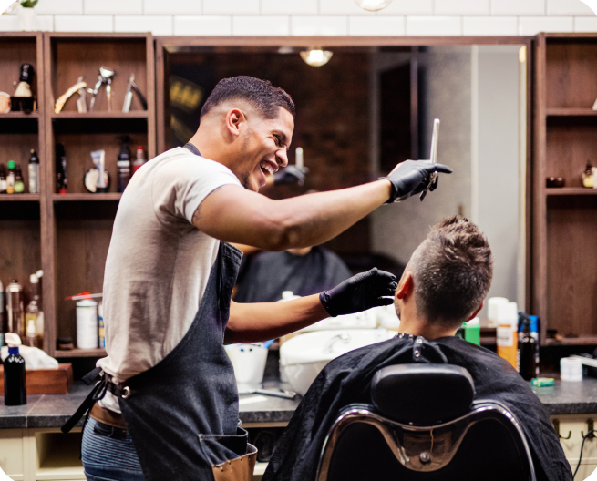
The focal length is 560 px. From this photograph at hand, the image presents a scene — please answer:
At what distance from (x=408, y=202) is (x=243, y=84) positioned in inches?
61.3

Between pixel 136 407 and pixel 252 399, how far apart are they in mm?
1071

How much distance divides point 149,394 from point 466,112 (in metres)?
2.15

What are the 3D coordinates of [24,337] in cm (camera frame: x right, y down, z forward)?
(-126, 45, 258)

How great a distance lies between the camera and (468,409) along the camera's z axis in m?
1.19

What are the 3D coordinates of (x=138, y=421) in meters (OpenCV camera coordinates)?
(-0.36, 0.40, 1.24)

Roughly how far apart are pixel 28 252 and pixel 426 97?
208cm

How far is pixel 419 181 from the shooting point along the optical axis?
48.4 inches

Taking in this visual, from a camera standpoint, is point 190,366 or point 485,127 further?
point 485,127

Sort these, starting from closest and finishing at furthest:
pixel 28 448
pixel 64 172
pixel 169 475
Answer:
pixel 169 475, pixel 28 448, pixel 64 172

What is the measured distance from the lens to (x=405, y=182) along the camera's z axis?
117cm

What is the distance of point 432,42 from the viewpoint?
2605 mm

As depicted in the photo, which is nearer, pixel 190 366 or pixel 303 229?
pixel 303 229

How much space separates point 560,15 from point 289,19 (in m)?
1.32

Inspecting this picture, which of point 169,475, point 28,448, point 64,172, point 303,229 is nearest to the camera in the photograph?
point 303,229

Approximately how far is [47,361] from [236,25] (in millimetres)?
1734

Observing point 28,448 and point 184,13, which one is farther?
point 184,13

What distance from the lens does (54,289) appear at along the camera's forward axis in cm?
248

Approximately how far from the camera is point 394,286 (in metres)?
1.64

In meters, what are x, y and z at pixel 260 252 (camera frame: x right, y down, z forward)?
(-0.19, 0.06, 2.77)

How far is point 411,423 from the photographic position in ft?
3.93

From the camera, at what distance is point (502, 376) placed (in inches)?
55.6

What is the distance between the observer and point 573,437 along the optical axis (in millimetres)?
2249
